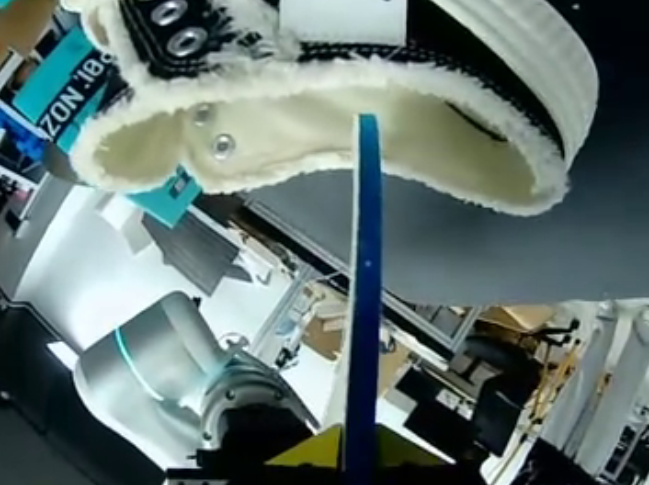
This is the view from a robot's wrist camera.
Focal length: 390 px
8.1 centimeters: is the surface at (409, 175) farther than that from the camera?
Options: Yes | No
=> Yes
I'm wondering how far the surface at (409, 175) is from the surface at (293, 15).
Options: 4.1 centimeters | 8.5 centimeters | 35.8 centimeters | 17.4 centimeters
=> 8.5 centimeters
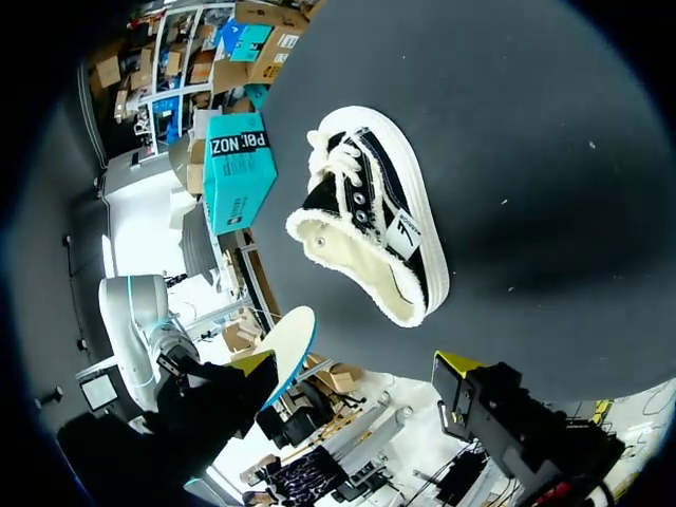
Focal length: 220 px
26 centimeters: is the surface at (509, 114) farther than that from the camera?
Options: Yes | No
=> No
I'm wondering how far the surface at (363, 104) is from the surface at (509, 114).
Options: 18.0 centimeters | 5.8 centimeters | 31.8 centimeters | 10.2 centimeters
=> 18.0 centimeters
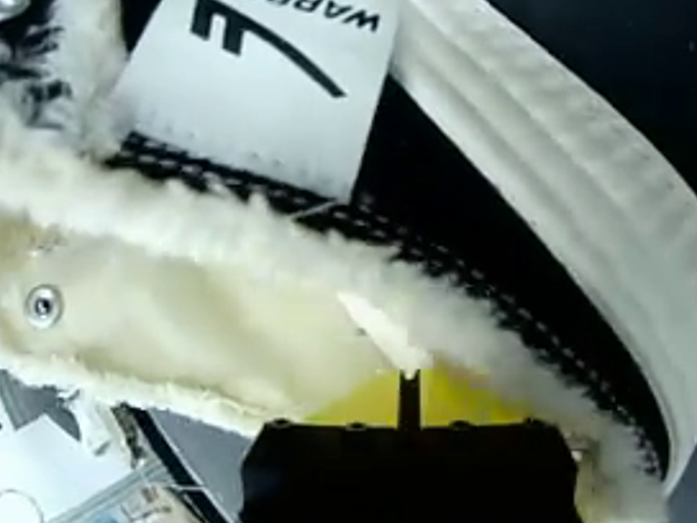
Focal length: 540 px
300 centimeters: is the surface at (170, 488) farther than that from the camera?
Options: Yes | No
=> No
I'm wondering how far the surface at (234, 60) is from the surface at (170, 488).
Options: 88.5 centimeters | 143.4 centimeters
=> 143.4 centimeters
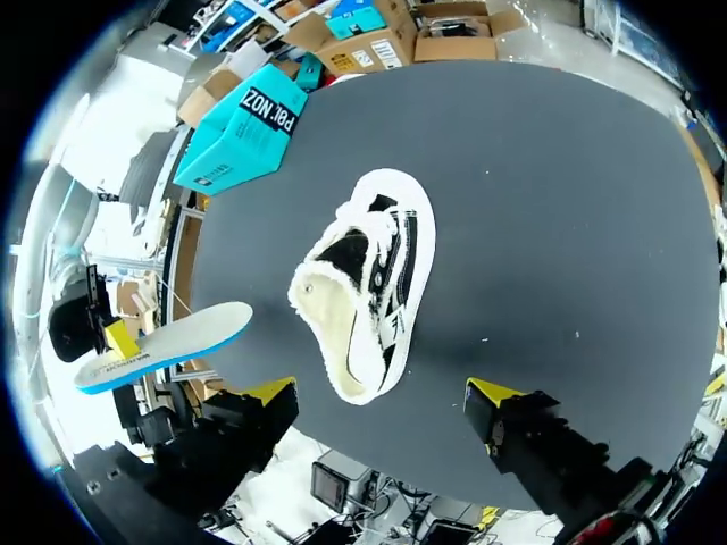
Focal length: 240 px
70 centimeters: is the surface at (286, 281) farther than that from the camera?
Options: No | Yes
=> No
I'm wondering how far the surface at (286, 281) is from the surface at (465, 211).
Options: 13.2 centimeters | 27.5 centimeters | 3.0 centimeters | 6.3 centimeters
=> 27.5 centimeters
